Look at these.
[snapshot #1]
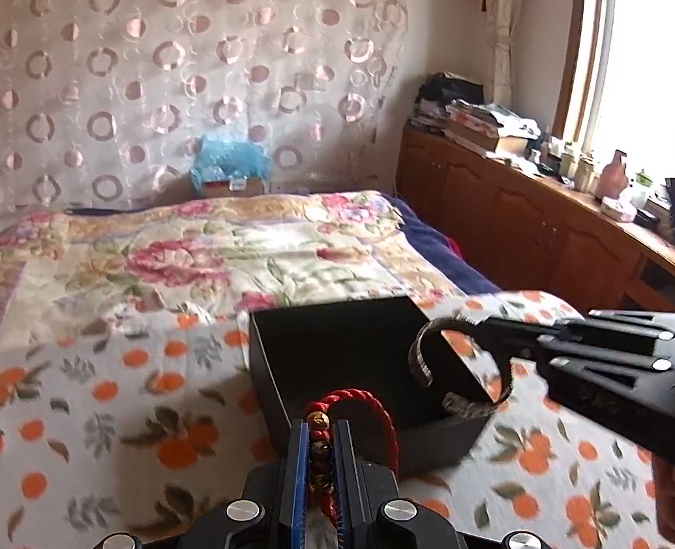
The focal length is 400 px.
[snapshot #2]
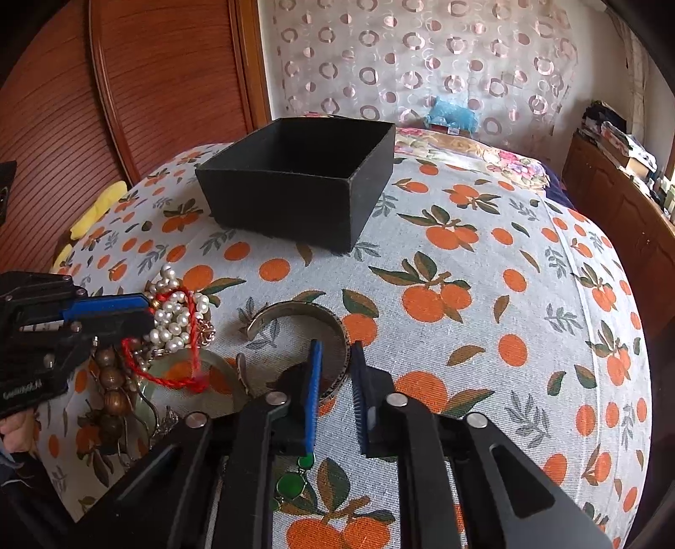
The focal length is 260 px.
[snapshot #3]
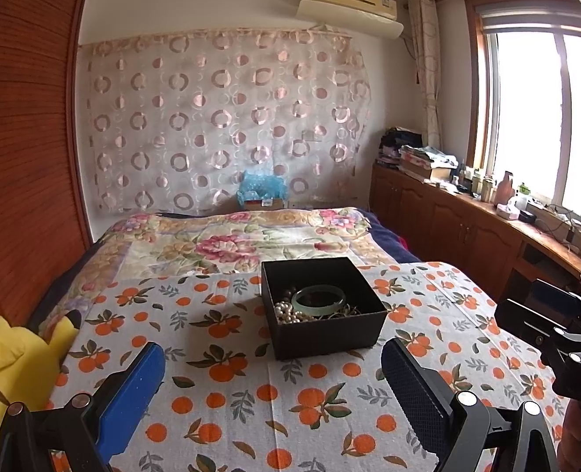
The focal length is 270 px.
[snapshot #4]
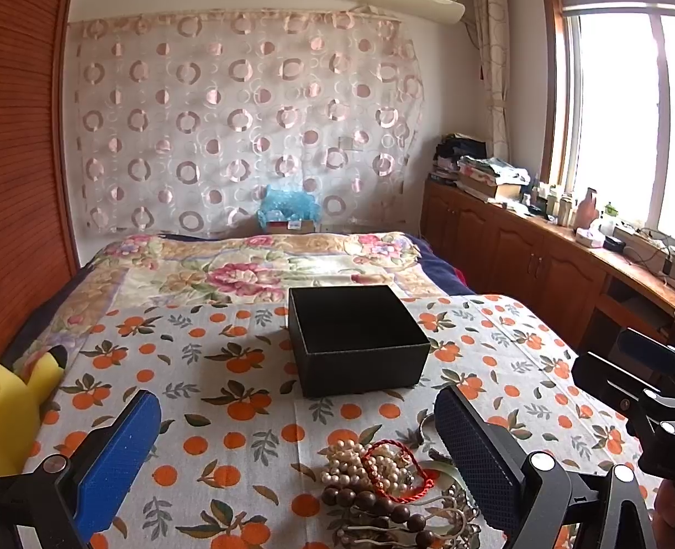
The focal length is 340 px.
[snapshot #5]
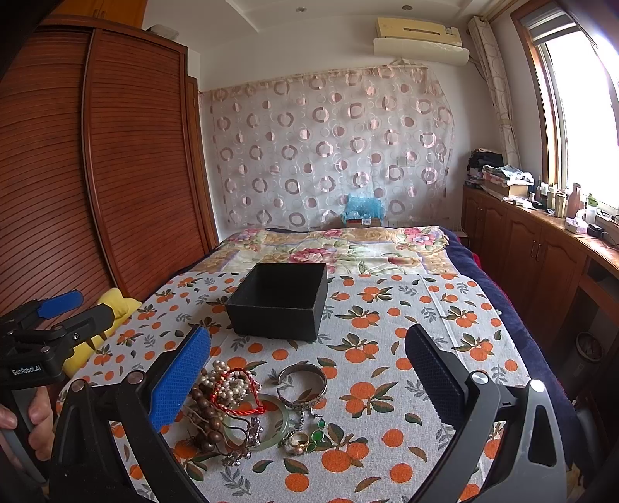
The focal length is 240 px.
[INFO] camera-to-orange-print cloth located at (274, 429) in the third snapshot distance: 7.9in
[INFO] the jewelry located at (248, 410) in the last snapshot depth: 8.4in
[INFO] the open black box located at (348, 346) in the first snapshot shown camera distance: 12.2in
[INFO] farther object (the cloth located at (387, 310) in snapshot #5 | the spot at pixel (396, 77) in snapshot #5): the spot at pixel (396, 77) in snapshot #5
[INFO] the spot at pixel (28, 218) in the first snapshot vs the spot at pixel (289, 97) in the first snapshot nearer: the spot at pixel (28, 218) in the first snapshot
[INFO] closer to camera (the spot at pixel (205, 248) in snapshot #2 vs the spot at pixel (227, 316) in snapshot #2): the spot at pixel (227, 316) in snapshot #2
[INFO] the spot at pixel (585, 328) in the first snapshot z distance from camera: 7.6in
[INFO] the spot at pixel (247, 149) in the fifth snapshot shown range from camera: 80.4in
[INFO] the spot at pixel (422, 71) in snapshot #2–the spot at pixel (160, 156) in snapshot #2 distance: 68.1in
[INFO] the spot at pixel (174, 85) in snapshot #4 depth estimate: 65.0in
